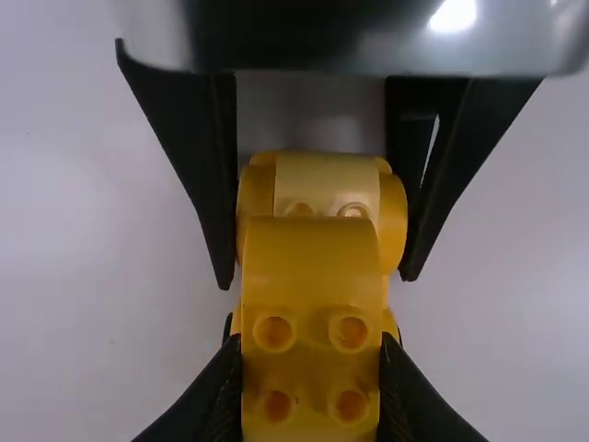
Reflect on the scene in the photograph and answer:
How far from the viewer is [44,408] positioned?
0.139 metres

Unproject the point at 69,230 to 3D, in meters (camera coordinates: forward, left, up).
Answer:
(0.142, 0.093, -0.002)

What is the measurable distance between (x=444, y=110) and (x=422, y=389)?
0.227 ft

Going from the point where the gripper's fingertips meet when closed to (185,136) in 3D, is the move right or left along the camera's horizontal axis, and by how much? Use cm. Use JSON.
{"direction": "left", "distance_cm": 2.9}

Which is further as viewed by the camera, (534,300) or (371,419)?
(534,300)

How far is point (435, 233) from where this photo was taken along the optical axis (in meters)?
0.116

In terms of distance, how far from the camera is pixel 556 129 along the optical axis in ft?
0.498

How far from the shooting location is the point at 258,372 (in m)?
0.079

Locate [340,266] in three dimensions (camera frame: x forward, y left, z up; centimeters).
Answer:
(8.2, -0.9, -1.0)

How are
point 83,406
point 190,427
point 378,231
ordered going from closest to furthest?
1. point 190,427
2. point 378,231
3. point 83,406

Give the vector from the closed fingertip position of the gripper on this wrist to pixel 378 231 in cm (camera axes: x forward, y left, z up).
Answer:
(1.5, -2.3, 3.2)

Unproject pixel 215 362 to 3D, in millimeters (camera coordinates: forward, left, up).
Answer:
(75, 18, -29)

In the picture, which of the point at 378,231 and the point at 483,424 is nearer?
the point at 378,231

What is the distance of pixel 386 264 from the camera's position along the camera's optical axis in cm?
11.6

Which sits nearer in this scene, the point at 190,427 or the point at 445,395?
the point at 190,427

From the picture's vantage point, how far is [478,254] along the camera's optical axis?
14.9 cm

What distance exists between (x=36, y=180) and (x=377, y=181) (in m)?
0.133

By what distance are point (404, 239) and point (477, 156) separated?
0.033 meters

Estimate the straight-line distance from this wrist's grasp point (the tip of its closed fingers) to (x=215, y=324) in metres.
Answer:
0.060

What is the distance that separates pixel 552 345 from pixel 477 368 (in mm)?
34

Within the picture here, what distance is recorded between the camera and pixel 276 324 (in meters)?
0.079

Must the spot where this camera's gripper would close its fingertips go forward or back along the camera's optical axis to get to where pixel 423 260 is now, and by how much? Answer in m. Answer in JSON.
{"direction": "forward", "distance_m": 0.029}

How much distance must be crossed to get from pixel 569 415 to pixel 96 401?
0.192m

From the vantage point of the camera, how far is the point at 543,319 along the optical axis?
0.149 metres

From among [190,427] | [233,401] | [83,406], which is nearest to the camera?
[190,427]

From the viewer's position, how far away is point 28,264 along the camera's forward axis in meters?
0.141

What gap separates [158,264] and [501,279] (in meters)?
0.140
